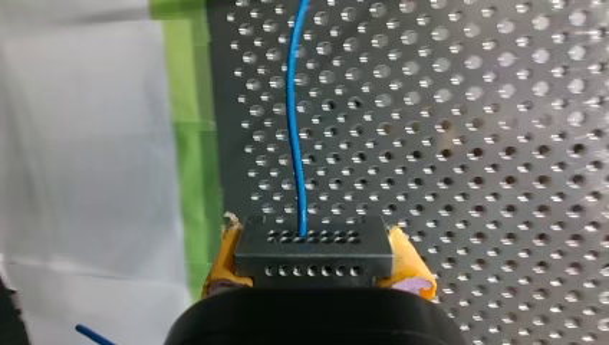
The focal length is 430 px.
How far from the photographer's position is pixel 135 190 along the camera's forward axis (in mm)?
408

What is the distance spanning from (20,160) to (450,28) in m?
0.443

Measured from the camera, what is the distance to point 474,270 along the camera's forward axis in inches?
12.39

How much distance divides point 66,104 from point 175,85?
0.131 meters

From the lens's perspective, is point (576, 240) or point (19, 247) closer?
point (576, 240)

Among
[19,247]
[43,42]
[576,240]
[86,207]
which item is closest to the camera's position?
[576,240]

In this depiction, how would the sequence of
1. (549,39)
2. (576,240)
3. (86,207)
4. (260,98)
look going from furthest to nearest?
(86,207)
(260,98)
(576,240)
(549,39)

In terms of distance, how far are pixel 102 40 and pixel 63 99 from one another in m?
0.078

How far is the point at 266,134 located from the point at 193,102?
0.227ft

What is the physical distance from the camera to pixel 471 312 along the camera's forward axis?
1.057 ft

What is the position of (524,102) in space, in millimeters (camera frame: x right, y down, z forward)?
(142, -53, 282)

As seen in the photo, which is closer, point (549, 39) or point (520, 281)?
point (549, 39)

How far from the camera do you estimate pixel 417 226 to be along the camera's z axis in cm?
32.1

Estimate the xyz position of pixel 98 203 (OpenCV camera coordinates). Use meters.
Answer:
(-0.208, 0.019, 0.434)

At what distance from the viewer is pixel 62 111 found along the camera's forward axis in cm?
41.8

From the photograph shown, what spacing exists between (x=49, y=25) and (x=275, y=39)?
0.224 meters

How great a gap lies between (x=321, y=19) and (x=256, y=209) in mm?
157

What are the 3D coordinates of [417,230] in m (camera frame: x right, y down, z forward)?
(0.082, 0.034, 0.322)

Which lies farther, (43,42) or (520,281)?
(43,42)

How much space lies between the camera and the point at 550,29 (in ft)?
0.873

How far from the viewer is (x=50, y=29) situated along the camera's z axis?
39.3 cm

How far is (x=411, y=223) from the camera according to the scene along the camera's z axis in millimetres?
322

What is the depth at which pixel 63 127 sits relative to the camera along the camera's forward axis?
1.389 feet
